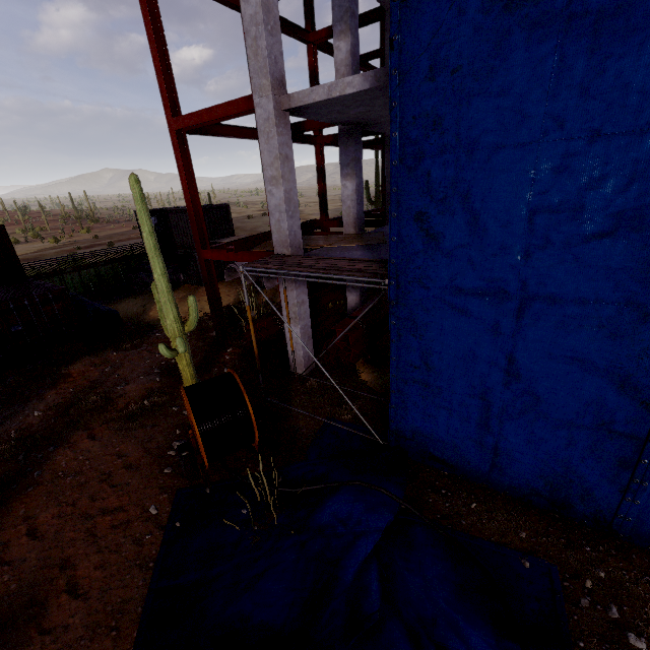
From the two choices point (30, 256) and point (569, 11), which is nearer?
point (569, 11)

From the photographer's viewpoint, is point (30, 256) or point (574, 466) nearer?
point (574, 466)

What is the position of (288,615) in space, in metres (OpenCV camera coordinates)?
(-0.52, 4.21, 4.70)

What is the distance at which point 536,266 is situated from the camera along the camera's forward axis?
459 centimetres

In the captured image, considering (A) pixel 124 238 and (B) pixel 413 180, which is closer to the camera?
(B) pixel 413 180

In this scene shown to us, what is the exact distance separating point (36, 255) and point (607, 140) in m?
76.4

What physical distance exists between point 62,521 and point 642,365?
10262mm

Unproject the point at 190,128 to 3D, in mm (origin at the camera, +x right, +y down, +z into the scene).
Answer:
(-4212, -6151, 10172)

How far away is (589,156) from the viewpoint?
3885mm

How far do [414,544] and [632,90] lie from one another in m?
6.74

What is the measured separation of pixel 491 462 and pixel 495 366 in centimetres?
207

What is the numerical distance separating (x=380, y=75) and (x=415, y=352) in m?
5.65

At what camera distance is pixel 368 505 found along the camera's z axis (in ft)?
19.0

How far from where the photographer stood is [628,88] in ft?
11.6

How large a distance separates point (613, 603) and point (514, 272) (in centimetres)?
488

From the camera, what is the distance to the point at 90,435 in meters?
8.73

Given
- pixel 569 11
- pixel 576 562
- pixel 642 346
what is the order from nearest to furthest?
pixel 569 11 < pixel 642 346 < pixel 576 562

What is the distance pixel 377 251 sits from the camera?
9.66 m

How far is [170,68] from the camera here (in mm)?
9734

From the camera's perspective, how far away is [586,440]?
507cm

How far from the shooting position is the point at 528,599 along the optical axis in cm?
468

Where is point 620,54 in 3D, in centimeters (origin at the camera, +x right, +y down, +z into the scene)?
(315, -289, 347)

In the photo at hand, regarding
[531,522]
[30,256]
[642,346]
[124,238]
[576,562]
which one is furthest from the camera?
[124,238]
